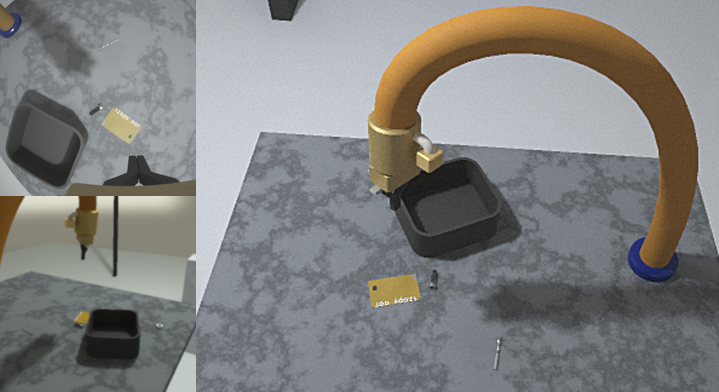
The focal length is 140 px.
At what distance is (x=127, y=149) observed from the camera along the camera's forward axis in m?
0.321

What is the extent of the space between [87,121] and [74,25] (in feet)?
0.877

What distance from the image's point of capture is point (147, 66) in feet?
1.092

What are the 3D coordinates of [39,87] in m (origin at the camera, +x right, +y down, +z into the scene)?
(-0.158, -0.028, 0.348)

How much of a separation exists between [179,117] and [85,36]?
33.3 cm

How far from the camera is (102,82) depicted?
337 millimetres

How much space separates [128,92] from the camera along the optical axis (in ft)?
1.086

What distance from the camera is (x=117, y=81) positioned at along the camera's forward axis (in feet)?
1.099

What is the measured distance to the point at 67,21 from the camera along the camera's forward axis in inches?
14.08

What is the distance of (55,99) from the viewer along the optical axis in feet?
1.123

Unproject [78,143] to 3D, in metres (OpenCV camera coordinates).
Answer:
(-0.051, 0.112, 0.328)

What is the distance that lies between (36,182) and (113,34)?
47.4cm

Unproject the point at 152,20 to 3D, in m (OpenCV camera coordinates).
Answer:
(0.151, -0.234, 0.342)

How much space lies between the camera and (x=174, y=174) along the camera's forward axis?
0.305 m

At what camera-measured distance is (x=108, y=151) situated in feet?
1.064

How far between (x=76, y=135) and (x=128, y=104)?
15.2 cm
